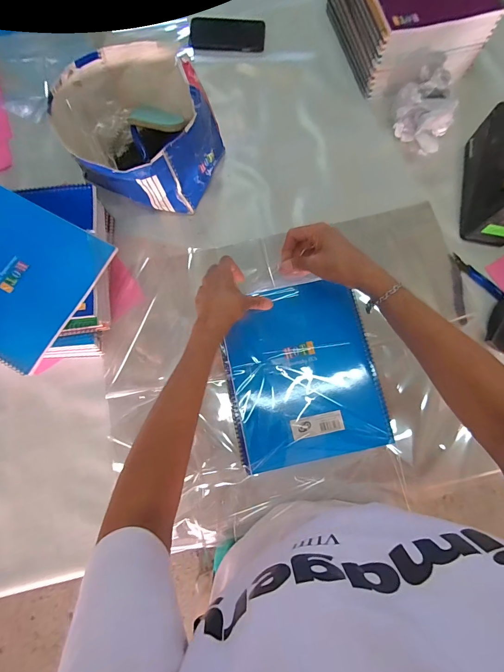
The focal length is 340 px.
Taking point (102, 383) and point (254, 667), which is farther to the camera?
point (102, 383)

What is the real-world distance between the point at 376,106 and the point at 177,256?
465 mm

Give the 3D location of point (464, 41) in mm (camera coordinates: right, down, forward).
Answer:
(361, -500, 572)

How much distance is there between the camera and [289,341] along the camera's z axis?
1.612ft

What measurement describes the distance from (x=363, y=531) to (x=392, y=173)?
594 mm

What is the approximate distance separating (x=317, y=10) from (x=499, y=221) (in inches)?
21.07

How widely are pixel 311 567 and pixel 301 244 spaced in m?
0.373

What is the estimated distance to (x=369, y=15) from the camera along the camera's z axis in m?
0.549

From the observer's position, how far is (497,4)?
1.762 ft

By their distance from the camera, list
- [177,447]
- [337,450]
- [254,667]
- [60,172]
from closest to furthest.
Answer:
[254,667]
[177,447]
[337,450]
[60,172]

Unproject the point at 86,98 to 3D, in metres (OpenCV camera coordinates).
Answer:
(-0.270, -0.386, 0.549)

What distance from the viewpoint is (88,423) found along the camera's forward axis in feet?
1.722

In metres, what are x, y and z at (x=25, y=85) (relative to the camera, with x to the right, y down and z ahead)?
(-0.435, -0.480, 0.647)

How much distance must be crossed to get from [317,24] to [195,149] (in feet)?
1.333

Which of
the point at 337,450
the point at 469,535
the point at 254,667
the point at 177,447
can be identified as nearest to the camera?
the point at 254,667

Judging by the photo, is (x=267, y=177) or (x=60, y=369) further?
(x=267, y=177)

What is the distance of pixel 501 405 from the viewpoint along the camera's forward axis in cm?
32.5

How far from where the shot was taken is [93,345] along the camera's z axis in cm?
49.8

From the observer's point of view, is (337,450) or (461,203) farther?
(461,203)

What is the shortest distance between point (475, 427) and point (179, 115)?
2.159ft

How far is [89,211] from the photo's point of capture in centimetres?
48.2

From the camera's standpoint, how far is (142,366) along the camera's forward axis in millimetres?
561

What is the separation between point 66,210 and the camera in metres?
0.475
